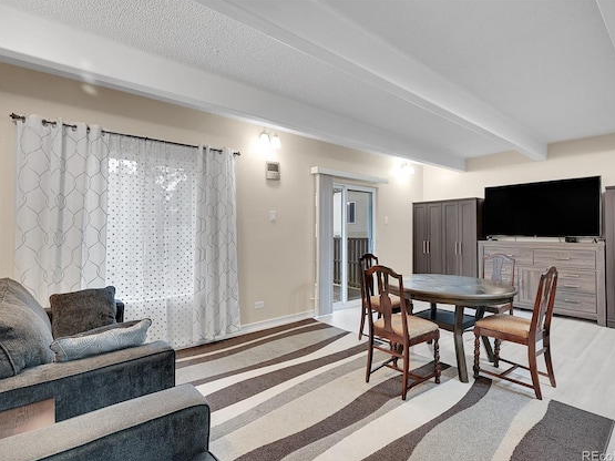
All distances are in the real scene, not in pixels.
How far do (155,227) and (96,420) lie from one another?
250 centimetres

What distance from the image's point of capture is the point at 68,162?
2.76 meters

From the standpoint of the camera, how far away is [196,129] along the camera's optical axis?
3.60 metres

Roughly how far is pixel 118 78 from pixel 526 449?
3.67 m

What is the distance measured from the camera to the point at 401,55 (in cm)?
262

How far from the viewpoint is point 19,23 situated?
6.68ft

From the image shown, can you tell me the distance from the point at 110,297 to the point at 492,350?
3.49 m

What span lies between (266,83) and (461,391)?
3.14 metres

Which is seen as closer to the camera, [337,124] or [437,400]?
[437,400]

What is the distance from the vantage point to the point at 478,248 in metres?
5.53

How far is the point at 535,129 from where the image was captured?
14.7ft

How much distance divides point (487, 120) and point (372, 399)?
128 inches

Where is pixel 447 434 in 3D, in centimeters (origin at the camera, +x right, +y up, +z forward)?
(86, -127, 201)

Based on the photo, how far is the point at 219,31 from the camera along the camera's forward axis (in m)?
2.25

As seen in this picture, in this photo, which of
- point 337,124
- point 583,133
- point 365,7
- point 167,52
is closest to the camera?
point 365,7

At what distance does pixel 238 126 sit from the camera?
3.93 meters

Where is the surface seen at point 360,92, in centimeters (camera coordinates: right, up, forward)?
(54, 140, 326)

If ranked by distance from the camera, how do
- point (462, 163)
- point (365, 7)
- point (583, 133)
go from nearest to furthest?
point (365, 7) < point (583, 133) < point (462, 163)

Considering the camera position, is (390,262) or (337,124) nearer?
(337,124)

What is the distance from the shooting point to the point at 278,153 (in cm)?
431

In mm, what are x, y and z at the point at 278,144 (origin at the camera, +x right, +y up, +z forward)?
(-382, 1128, 4178)

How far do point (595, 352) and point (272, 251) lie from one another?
145 inches

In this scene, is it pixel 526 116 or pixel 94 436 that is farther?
pixel 526 116
